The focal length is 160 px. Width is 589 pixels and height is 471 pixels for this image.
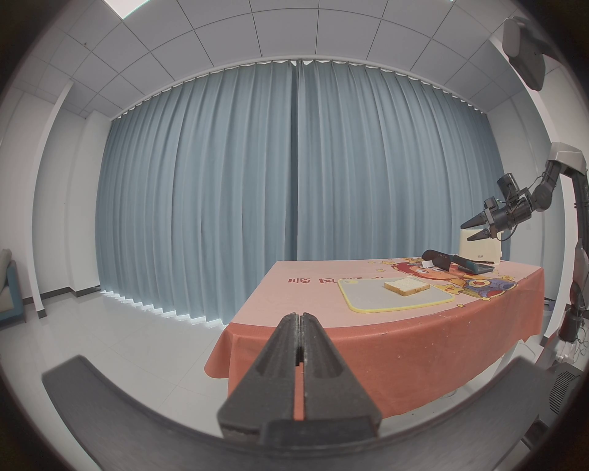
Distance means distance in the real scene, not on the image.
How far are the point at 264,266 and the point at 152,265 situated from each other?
4.295 feet

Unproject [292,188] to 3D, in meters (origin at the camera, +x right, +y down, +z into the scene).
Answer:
(-0.010, -0.383, 1.287)

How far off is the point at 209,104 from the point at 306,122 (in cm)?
112.4

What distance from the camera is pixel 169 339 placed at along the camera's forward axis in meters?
1.02

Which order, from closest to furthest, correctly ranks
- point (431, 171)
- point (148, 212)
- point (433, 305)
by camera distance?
point (433, 305) < point (431, 171) < point (148, 212)

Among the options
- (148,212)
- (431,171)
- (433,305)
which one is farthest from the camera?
(148,212)

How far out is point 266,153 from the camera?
1267 mm

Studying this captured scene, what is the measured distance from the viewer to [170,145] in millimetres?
1336

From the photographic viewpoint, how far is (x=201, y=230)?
4.380ft

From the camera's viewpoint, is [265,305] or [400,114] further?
[400,114]

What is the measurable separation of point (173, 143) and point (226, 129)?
0.67 meters

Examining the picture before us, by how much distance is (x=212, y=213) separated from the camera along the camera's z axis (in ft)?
4.40

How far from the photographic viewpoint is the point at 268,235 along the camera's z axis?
129.6cm

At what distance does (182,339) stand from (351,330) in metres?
1.55

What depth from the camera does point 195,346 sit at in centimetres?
100.9

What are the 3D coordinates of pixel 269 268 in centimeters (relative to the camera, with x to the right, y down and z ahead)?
(-19.8, 28.0, 129.8)

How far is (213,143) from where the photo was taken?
4.367 ft

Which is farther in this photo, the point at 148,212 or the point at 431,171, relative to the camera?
the point at 148,212

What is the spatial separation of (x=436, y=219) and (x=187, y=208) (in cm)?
238.9

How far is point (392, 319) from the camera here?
22.4 centimetres

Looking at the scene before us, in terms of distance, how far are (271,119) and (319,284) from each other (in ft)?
4.94

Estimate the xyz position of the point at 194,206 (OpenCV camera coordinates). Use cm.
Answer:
(-92.2, -26.8, 133.8)

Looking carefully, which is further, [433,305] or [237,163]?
[237,163]
